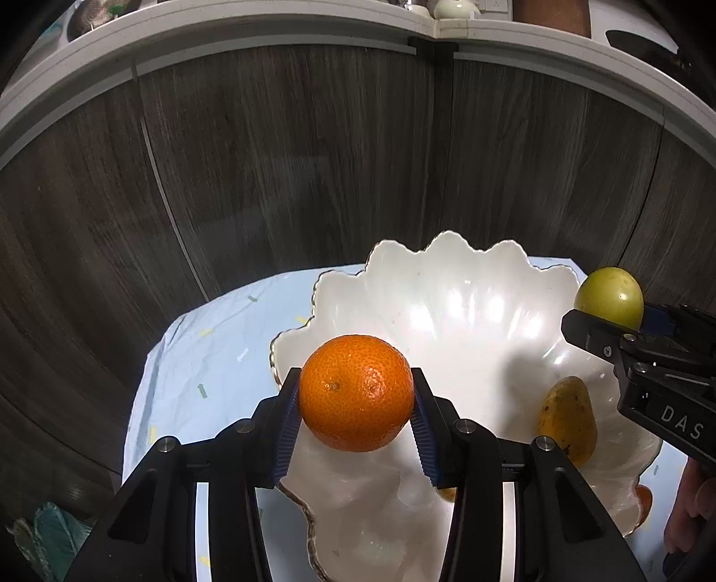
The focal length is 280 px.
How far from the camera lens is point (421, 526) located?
0.123 metres

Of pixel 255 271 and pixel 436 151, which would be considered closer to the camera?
pixel 255 271

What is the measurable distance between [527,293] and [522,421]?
0.117m

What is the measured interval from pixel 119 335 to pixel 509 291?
441mm

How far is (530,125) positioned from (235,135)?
0.394 metres

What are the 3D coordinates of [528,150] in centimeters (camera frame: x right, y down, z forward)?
(25.9, -23.0, 30.2)

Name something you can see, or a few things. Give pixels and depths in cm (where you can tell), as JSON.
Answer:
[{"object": "white scalloped ceramic bowl", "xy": [447, 286], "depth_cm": 23.3}, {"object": "pale blue speckled tablecloth", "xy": [215, 348], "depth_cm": 23.0}, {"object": "round orange tangerine", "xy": [356, 391], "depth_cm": 8.7}, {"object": "small orange fruit", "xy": [646, 501]}]

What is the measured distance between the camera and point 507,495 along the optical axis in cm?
12.7

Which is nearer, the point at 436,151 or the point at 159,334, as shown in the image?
the point at 159,334

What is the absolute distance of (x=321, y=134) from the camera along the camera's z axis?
11.90 inches

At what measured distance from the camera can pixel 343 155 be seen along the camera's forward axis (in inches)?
13.47

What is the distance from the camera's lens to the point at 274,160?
0.284 m

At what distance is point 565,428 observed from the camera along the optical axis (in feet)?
0.423

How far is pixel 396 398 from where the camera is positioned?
0.089 m

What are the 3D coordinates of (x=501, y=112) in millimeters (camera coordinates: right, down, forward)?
(224, -291, 297)

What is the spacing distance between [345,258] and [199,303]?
249 mm

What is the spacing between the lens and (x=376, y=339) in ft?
0.344

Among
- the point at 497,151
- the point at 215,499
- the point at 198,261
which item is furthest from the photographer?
the point at 497,151
